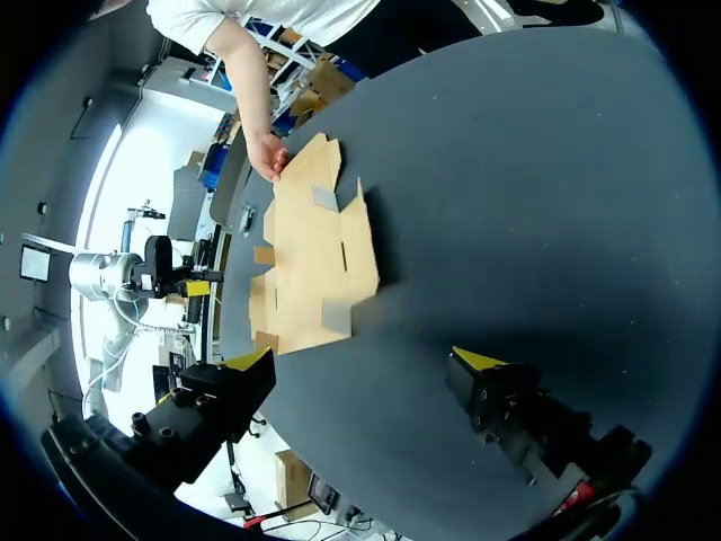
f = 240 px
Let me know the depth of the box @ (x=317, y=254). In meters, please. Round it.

~0.34 m.

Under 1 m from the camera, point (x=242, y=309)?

Yes.

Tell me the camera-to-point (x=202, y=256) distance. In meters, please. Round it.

~1.23 m.

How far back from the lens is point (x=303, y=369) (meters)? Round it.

~0.33 m.

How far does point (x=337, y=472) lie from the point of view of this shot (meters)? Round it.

~0.24 m.

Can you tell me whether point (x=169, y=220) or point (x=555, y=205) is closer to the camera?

Point (x=555, y=205).

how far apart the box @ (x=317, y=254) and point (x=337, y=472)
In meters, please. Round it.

~0.33 m.

